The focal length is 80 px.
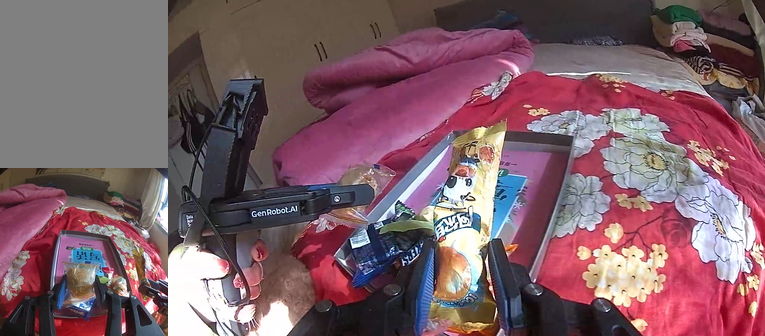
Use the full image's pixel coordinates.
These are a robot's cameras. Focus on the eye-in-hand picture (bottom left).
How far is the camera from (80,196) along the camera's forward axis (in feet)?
4.870

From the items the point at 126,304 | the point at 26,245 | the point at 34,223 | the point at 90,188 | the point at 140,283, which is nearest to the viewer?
the point at 126,304

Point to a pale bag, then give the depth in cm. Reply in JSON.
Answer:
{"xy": [118, 283], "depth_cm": 17.6}

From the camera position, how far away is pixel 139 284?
122 mm

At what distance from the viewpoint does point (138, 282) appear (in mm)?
251

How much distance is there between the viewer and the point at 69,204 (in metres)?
0.815

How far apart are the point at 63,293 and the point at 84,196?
195.4cm

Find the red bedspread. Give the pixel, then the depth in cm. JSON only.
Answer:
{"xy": [33, 258], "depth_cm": 23.9}

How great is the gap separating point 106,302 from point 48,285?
0.556 ft

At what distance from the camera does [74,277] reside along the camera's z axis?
100 millimetres

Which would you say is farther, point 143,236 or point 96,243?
point 143,236

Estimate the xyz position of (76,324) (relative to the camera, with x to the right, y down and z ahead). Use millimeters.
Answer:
(-15, 171, 129)

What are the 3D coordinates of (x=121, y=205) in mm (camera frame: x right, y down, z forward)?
(813, -1014, 1386)

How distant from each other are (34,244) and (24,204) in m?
0.410

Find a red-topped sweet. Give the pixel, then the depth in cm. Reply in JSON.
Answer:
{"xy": [107, 270], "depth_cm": 21.1}

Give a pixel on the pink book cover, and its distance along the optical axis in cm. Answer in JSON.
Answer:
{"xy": [82, 250], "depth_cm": 29.8}

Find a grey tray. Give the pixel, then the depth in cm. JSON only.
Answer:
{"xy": [55, 261], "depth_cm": 22.6}

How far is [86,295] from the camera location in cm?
9.8

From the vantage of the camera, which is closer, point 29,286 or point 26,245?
point 29,286

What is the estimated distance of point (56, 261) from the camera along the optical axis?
24.2 cm

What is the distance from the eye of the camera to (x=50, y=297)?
6.7 centimetres

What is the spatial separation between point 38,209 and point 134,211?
1.943 metres
